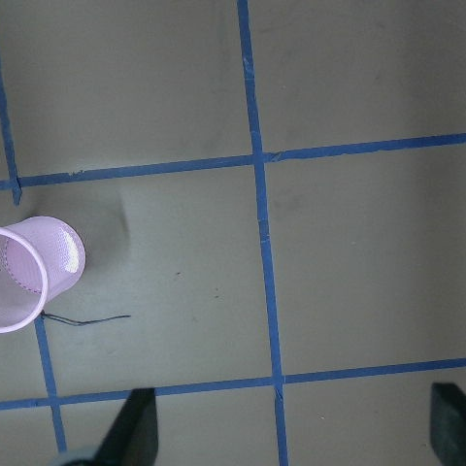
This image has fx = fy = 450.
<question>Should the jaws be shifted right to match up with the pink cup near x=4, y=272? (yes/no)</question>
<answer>No.</answer>
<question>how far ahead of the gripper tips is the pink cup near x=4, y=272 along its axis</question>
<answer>28.3 centimeters.</answer>
